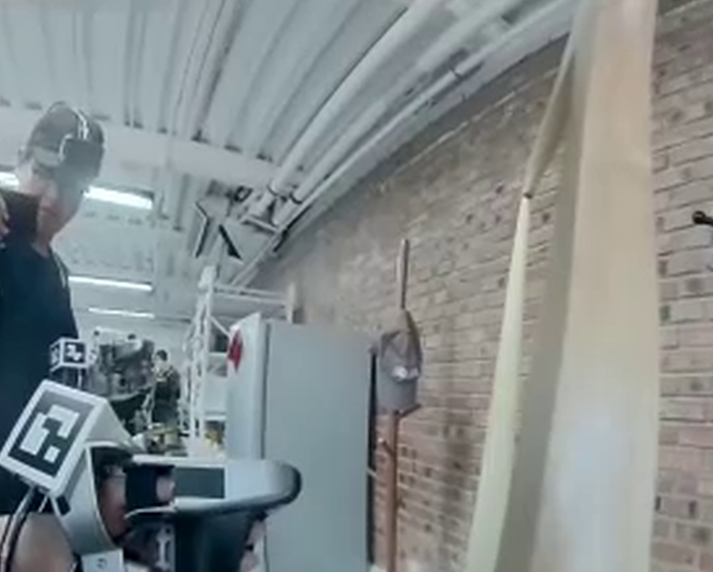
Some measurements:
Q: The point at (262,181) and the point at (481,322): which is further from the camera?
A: point at (262,181)
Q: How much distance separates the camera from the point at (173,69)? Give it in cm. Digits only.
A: 226
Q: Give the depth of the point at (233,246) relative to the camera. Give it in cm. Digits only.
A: 304
